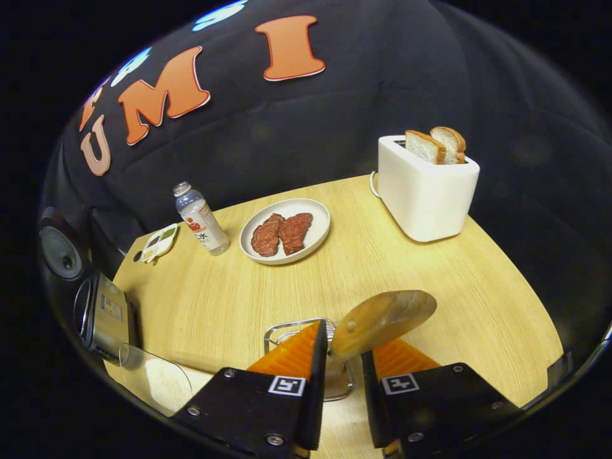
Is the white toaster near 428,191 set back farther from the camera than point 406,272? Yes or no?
No
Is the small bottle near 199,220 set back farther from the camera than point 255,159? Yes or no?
No
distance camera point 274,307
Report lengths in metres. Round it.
0.30 m
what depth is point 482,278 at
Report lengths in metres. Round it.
0.22 m
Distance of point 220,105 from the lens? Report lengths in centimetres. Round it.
43 cm
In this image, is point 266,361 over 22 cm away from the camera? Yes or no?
No
